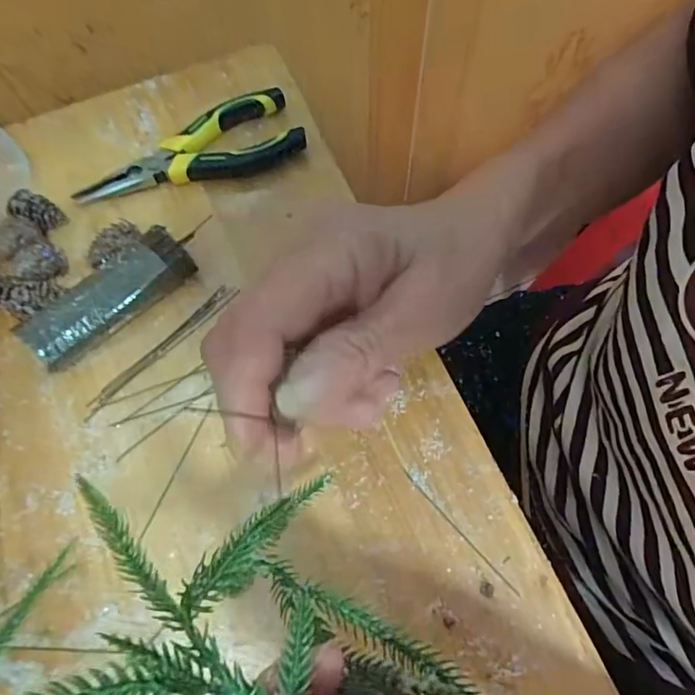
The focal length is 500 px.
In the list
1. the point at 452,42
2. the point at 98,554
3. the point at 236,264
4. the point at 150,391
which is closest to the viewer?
the point at 98,554

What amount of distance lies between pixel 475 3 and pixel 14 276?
64.9 centimetres

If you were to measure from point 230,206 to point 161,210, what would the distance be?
0.156ft

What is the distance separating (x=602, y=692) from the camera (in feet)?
0.78

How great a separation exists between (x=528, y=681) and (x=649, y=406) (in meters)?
0.14

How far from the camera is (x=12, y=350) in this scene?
31.0cm

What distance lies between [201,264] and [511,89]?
0.79 metres

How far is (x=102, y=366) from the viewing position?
30.4 cm

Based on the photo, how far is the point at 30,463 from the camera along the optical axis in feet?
0.93

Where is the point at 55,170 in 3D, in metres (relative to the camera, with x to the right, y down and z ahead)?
(-0.206, -0.125, 0.352)

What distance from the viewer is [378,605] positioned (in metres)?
0.25

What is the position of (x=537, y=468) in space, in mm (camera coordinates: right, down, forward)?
(139, 88, 364)

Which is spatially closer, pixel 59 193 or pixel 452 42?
pixel 59 193

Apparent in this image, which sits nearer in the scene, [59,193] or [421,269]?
[421,269]

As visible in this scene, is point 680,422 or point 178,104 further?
point 178,104

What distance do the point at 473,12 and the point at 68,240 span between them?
618mm

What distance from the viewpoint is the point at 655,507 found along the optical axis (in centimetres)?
24.6

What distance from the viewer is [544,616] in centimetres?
25.0

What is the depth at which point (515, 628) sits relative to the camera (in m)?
0.25

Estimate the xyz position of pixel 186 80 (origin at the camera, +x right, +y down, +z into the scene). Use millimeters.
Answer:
(-123, -205, 383)

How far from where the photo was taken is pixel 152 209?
0.34m

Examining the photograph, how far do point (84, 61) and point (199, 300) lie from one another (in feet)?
0.85

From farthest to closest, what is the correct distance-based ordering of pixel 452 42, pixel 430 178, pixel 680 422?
1. pixel 430 178
2. pixel 452 42
3. pixel 680 422
